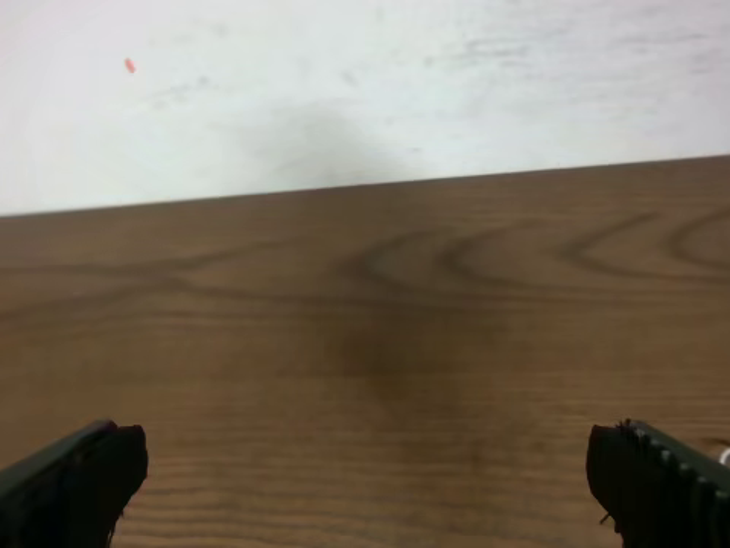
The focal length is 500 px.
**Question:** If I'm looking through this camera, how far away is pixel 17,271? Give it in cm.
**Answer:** approximately 52.7 cm

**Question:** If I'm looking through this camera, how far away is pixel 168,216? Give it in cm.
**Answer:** approximately 54.1 cm

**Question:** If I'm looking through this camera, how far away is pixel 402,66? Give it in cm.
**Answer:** approximately 40.9 cm

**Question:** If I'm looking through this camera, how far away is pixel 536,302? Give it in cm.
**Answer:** approximately 43.8 cm

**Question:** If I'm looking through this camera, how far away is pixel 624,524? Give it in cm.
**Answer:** approximately 8.5 cm

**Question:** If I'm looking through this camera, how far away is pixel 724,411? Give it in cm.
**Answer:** approximately 37.1 cm

